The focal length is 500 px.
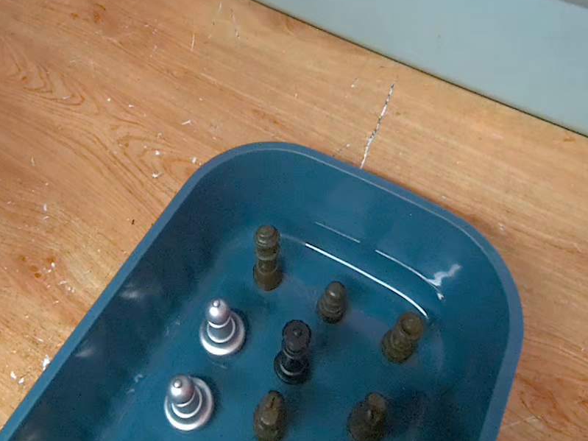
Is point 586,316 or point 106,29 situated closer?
point 586,316

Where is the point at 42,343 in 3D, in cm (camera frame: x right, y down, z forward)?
(-14.5, 6.6, 26.8)

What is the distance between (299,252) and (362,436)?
105 mm

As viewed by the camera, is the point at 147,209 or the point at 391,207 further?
the point at 147,209

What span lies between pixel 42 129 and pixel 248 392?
23.4 centimetres

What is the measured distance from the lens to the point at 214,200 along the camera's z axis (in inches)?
10.48

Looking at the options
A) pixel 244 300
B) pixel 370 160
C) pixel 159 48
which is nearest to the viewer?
pixel 244 300

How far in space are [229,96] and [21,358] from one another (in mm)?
218

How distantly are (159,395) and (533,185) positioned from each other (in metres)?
0.262

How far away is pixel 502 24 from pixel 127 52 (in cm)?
27.0

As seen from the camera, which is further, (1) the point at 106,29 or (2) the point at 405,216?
(1) the point at 106,29

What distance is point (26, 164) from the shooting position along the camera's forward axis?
1.086 ft

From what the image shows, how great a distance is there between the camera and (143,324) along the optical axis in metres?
0.246

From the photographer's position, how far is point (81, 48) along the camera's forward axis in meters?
0.392

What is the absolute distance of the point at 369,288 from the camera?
11.45 inches

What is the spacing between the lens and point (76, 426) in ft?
0.730

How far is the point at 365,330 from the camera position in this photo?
0.279 meters

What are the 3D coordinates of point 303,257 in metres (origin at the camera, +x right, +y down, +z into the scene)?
(0.004, 0.021, 0.300)

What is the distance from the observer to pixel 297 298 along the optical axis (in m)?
0.287

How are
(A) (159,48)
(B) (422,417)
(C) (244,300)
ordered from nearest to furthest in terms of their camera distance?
(B) (422,417)
(C) (244,300)
(A) (159,48)

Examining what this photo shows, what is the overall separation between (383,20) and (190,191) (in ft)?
0.657

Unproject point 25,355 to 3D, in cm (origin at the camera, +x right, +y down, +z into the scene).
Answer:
(-15.3, 7.1, 26.4)

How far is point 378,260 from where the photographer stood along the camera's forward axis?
0.941 feet
